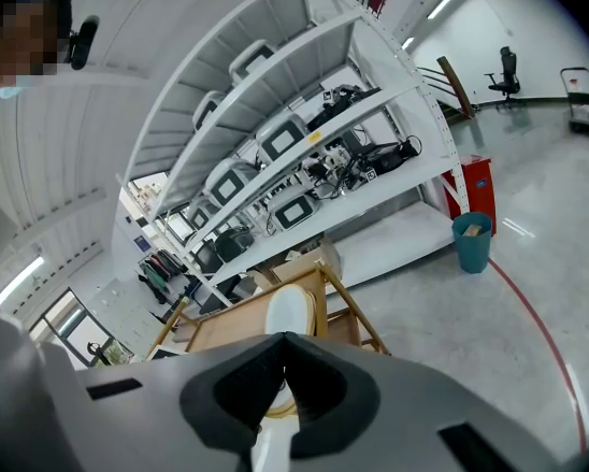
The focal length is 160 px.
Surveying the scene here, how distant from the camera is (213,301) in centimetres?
162.9

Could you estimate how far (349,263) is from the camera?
117.5 cm

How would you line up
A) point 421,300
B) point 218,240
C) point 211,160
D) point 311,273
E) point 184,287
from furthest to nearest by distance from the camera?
1. point 184,287
2. point 218,240
3. point 211,160
4. point 421,300
5. point 311,273

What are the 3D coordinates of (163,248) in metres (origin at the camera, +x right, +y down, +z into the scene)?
(-3.499, 0.267, 3.636)

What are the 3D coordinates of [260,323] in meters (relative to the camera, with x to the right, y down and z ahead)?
(-0.091, 0.235, 0.397)

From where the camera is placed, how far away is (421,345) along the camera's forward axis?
0.577 metres

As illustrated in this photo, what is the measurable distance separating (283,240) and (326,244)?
0.951ft

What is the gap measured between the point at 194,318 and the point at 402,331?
291.5 centimetres

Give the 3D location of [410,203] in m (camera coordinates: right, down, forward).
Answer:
(1.004, -0.300, 1.270)

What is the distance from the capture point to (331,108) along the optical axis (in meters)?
0.830

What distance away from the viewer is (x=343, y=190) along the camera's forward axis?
1.148m

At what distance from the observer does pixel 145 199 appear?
1.064 metres

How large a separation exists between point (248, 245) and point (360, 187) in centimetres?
105.6

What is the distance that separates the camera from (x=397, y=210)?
1321 mm

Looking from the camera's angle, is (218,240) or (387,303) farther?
(218,240)

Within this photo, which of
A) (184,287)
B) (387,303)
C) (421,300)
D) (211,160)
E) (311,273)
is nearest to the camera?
(311,273)

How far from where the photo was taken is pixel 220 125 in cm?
84.5

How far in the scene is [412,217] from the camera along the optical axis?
1.129 metres

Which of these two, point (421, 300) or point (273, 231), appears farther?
point (273, 231)

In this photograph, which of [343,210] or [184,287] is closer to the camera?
[343,210]

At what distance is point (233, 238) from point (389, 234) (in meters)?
1.288

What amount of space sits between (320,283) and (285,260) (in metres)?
0.788

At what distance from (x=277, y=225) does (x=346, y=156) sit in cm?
457.0
